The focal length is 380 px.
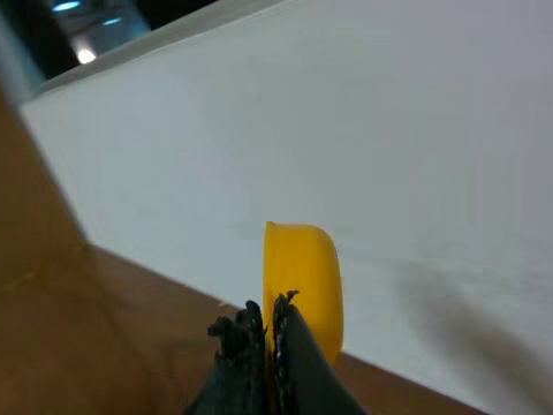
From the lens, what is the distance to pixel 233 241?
463 mm

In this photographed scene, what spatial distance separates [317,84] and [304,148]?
0.182ft

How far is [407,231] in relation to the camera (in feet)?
0.958

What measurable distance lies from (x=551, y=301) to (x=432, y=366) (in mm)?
129

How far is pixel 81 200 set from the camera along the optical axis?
80.3cm

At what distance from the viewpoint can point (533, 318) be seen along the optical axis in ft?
0.849

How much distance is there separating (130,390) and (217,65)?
0.392 m

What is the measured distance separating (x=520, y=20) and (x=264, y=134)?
0.674 ft

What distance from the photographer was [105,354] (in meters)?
0.519

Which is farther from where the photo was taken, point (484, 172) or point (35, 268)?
point (35, 268)

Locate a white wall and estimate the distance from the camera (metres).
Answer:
(377, 137), 0.273 metres

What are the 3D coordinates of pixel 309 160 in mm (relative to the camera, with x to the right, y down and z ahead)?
(28, -40, 324)

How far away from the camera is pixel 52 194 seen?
0.846 meters

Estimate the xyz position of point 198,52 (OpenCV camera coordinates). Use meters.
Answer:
(-0.076, -0.151, 0.358)

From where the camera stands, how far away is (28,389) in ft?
1.626

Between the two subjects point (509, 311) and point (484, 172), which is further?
point (509, 311)

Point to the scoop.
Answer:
[303,283]

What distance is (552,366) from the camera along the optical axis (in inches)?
10.49

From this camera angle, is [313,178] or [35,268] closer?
[313,178]
